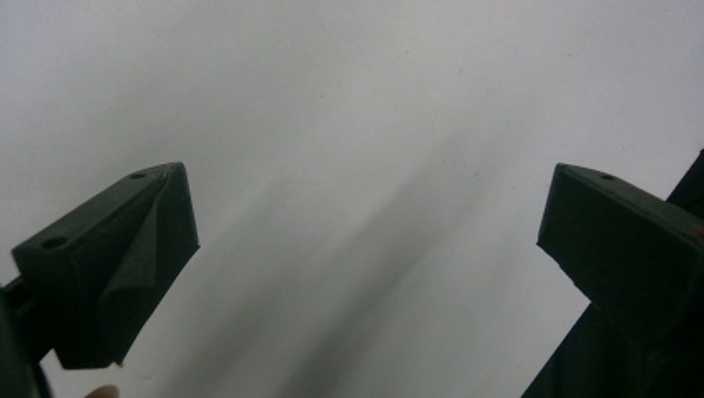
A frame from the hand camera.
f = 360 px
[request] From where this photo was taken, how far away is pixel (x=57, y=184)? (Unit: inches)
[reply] 4.4 in
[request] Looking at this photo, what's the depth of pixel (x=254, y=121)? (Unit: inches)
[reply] 4.8 in
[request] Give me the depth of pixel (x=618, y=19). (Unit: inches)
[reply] 5.7 in
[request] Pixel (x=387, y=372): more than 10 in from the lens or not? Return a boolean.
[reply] false
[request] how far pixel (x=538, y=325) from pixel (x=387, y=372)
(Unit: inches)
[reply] 2.5 in
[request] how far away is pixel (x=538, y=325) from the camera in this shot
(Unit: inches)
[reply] 5.5 in
